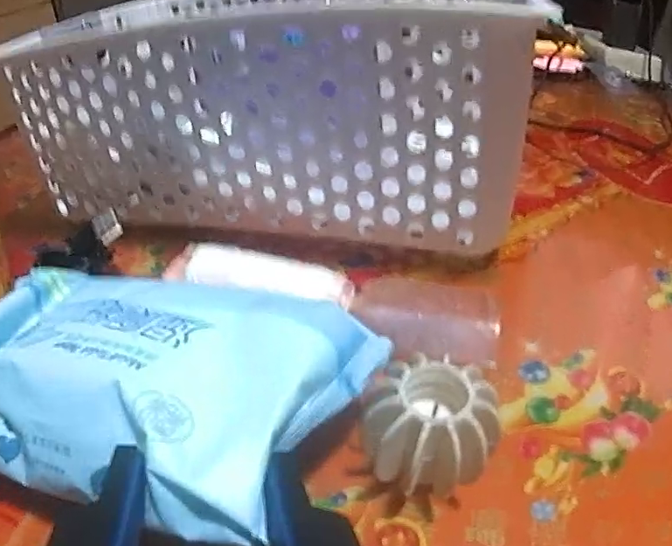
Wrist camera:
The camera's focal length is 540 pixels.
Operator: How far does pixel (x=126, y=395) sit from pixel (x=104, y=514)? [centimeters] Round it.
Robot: It's about 4 cm.
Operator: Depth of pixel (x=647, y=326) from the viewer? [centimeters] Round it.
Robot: Depth: 22 cm.
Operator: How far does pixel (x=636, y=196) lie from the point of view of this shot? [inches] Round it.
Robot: Pixel (x=636, y=196) sits about 13 in away.
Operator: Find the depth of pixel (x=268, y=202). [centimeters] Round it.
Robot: Close to 25 cm.
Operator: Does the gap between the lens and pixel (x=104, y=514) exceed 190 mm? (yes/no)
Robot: no
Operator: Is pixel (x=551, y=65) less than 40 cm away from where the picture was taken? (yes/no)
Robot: no
